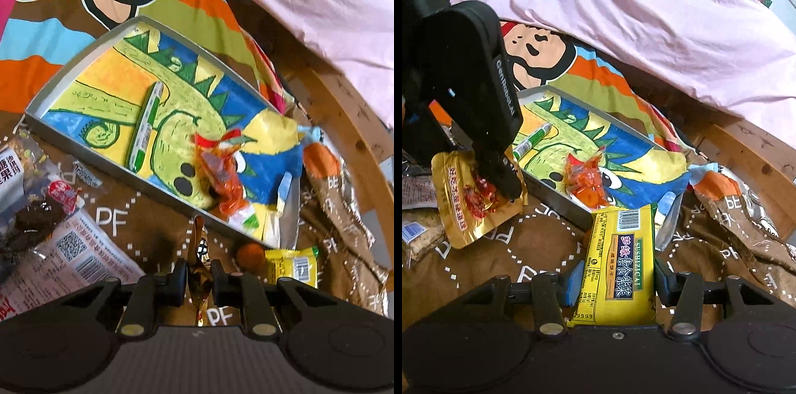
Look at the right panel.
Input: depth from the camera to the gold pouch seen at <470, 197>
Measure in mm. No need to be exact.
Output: Around 146 mm.
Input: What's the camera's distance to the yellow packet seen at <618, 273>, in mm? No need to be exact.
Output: Around 125 mm.
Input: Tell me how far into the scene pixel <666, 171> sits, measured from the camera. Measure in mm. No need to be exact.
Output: Around 411 mm.
